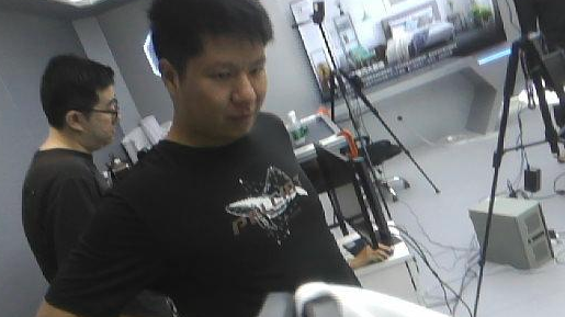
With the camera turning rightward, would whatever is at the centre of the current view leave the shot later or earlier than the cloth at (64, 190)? Later
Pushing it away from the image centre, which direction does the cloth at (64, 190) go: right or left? Left
